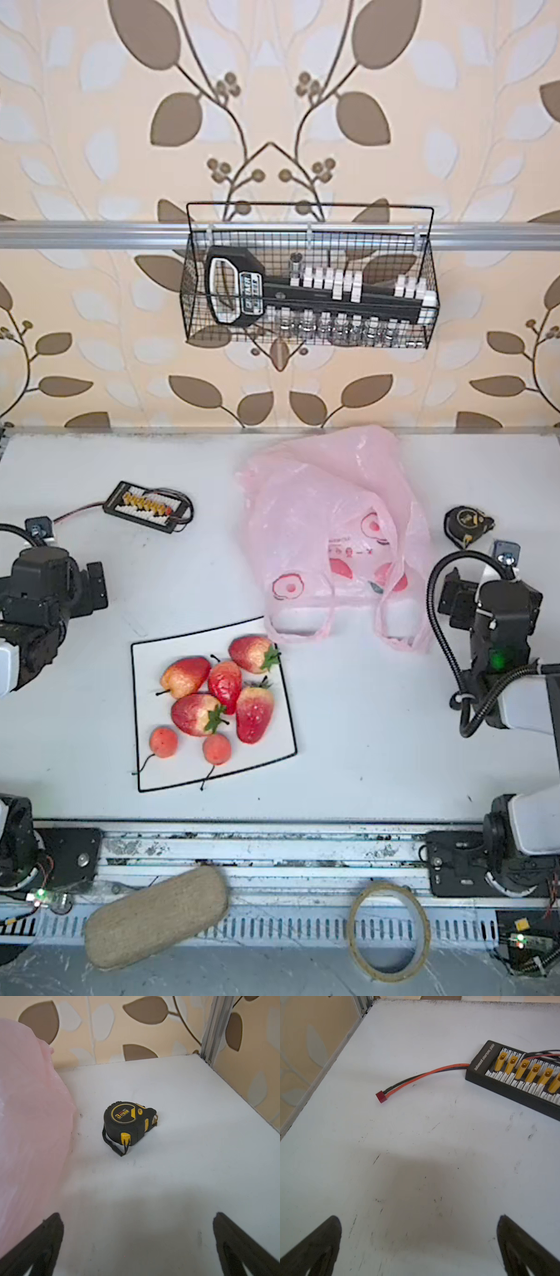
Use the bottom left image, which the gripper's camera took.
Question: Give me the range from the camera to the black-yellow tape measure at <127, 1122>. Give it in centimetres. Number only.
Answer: 20.6

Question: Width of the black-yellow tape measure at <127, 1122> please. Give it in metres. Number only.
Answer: 0.073

